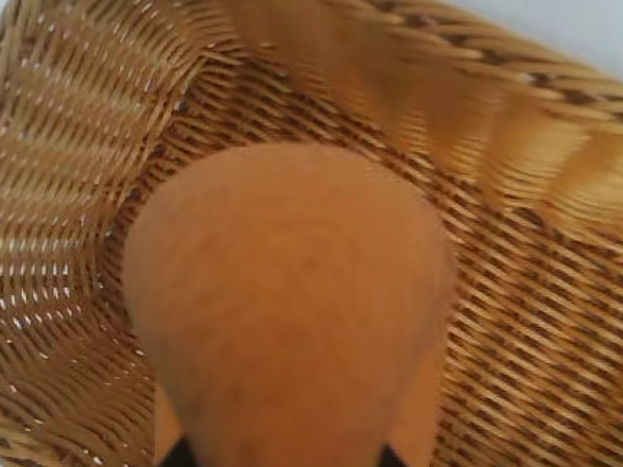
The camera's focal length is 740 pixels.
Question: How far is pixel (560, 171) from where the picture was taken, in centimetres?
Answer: 23.9 cm.

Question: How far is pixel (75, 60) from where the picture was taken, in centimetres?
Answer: 26.0 cm.

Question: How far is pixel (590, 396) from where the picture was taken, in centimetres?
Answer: 26.8 cm.

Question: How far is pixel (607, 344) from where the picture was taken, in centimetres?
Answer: 26.9 cm.

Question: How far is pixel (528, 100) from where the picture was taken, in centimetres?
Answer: 20.7 cm.

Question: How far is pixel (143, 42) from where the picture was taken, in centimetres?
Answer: 28.0 cm.

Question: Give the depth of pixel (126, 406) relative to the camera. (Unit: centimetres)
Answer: 27.1 cm.

